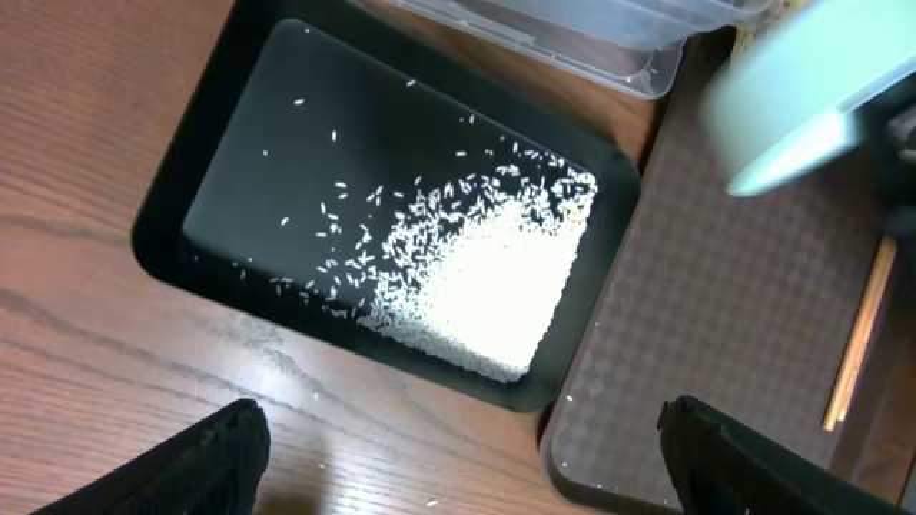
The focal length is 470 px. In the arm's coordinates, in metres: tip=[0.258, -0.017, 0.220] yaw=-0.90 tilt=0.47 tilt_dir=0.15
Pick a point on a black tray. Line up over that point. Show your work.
Black tray: at (186, 258)
Spot straight below the gripper: (378, 290)
Error right in the image ~ -0.119 m
Error up in the image ~ 0.023 m
Image right, in the arm's axes = (cos(yaw), sin(yaw)) = (cos(-0.90), sin(-0.90)) = (0.622, -0.783)
Image up, in the arm's axes = (-sin(yaw), cos(yaw)) = (0.783, 0.622)
Move = error right * image right + error up * image up = -0.119 * (0.622, -0.783) + 0.023 * (0.783, 0.622) = (-0.056, 0.107) m
Target = tip + move = (0.258, -0.017) + (-0.056, 0.107) = (0.202, 0.090) m
Length of the move = sqrt((-0.056)**2 + 0.107**2) = 0.121 m
Lined up to begin with (within 0.02 m)? 0.121 >= 0.02, so no
